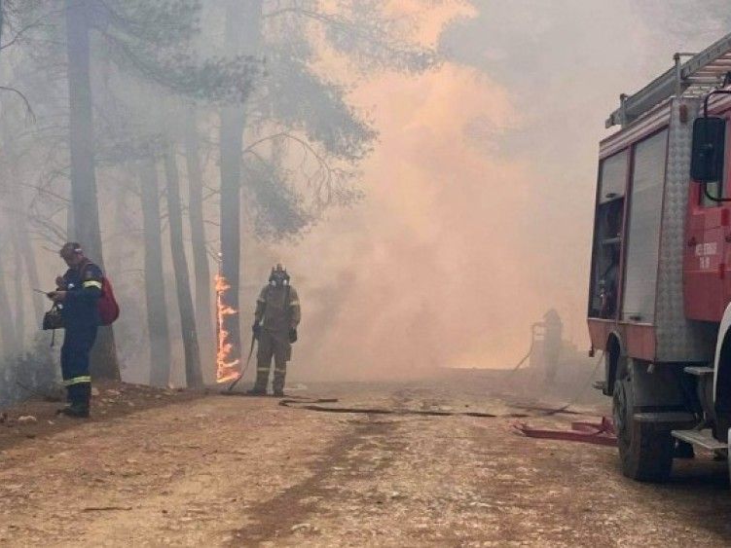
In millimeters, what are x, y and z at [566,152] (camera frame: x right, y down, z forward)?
(7483, -4542, 46367)

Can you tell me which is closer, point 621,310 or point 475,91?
point 621,310

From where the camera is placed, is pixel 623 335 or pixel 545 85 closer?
pixel 623 335

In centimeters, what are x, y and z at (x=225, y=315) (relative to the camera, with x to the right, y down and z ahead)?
(-305, 91, 2734)

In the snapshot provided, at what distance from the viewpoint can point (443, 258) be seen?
5264cm

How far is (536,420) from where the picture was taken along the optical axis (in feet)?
50.6

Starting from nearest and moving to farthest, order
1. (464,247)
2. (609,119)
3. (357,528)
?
1. (357,528)
2. (609,119)
3. (464,247)

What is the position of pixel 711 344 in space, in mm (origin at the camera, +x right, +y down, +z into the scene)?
(2443, 496, 8750)

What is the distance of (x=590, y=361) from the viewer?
33.0 meters

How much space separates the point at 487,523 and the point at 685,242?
9.02 ft

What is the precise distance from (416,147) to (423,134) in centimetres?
99

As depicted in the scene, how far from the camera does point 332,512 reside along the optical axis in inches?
305

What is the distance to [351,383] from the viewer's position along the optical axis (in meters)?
26.5

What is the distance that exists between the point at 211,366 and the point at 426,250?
19.2 meters

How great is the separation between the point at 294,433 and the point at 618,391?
3.70 metres

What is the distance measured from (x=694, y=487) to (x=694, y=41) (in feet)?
64.7

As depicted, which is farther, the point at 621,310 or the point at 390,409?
the point at 390,409

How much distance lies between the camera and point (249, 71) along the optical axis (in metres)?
21.7

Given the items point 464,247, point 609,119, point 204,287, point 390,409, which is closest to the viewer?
point 609,119

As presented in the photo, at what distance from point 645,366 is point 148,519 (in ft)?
13.3

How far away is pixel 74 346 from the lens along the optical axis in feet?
43.6

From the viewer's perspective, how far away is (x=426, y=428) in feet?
43.3

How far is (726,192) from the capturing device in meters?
7.90
